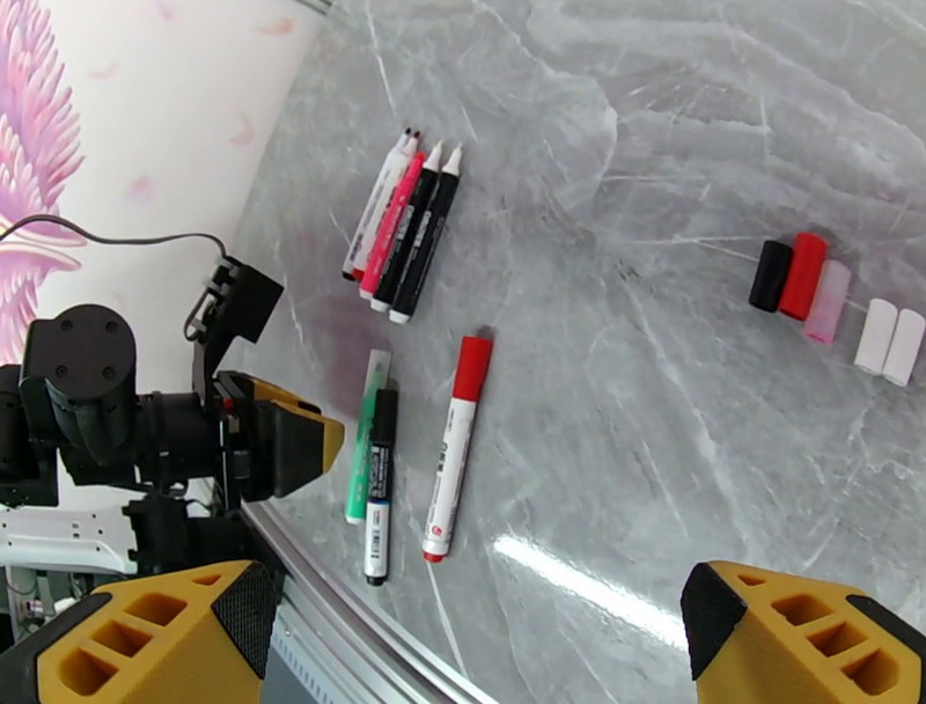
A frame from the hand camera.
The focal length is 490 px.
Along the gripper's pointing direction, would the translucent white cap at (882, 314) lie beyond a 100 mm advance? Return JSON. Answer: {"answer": false}
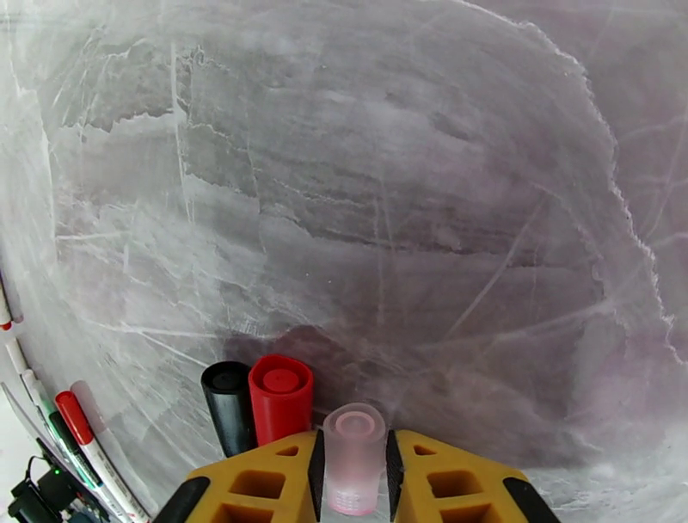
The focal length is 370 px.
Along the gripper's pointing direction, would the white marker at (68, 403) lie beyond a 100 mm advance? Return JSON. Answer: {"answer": false}
